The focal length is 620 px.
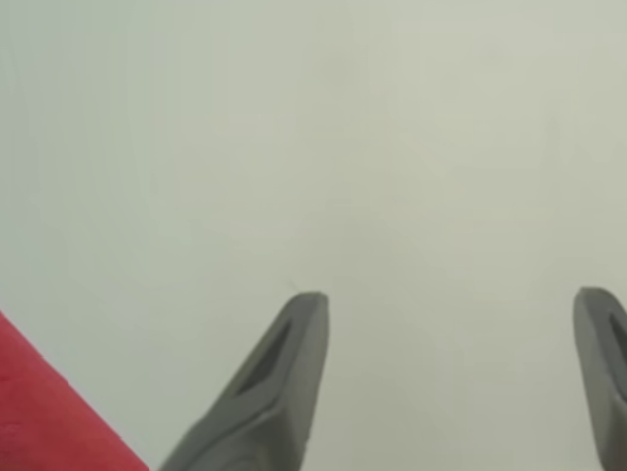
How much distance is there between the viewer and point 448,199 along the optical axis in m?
0.60

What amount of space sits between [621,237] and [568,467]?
0.29 m

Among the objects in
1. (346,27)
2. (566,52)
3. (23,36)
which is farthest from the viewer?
(23,36)

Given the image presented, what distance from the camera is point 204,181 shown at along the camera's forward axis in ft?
2.33

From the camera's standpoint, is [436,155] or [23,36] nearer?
[436,155]

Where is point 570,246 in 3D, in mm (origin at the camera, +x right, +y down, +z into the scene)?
(244, 10, 562)

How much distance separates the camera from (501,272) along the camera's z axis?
604 millimetres

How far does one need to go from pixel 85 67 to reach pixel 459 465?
600mm

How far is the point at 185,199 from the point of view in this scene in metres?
0.73

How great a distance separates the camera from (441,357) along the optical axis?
26.42 inches

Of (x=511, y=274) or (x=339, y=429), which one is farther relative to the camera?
(x=339, y=429)

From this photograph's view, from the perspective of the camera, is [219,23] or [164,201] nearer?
[219,23]

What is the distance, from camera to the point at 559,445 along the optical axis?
2.147ft

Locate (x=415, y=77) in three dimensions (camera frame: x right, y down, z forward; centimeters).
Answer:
(9.3, -14.5, 57.0)

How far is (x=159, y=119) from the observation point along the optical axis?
0.70m

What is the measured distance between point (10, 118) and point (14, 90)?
1.38 inches

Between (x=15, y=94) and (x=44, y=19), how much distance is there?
99mm

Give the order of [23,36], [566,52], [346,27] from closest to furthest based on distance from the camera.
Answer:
[566,52] → [346,27] → [23,36]

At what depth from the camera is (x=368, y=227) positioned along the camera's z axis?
648 millimetres

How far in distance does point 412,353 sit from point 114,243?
0.37 m

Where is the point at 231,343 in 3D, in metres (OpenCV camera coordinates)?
(-0.092, 0.128, 0.783)

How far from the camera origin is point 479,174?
57.6 cm

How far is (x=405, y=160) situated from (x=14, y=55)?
43.9cm
